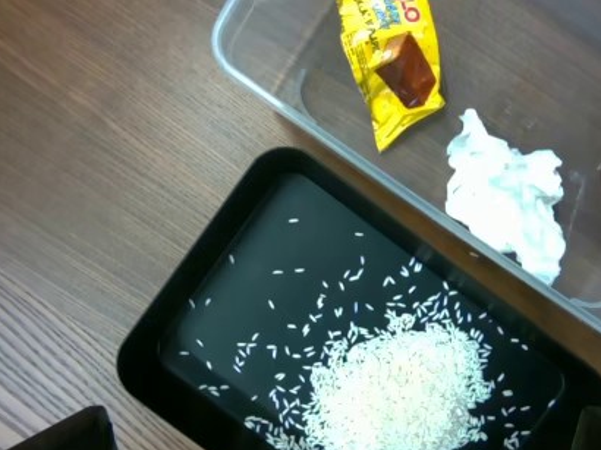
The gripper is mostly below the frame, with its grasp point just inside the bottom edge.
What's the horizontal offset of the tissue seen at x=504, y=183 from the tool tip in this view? Right: 9.7 centimeters
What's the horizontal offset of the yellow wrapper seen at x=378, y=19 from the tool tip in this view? Right: 1.7 centimeters
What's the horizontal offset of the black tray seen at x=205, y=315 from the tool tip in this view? Left: 10.0 centimeters
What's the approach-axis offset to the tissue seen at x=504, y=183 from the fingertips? 21.7 centimeters
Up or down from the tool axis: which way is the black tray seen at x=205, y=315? Down
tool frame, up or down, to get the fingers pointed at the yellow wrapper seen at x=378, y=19 Up
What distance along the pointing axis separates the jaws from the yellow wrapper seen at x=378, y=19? 23.4 centimeters
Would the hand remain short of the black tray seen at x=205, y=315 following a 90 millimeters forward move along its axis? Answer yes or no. Yes
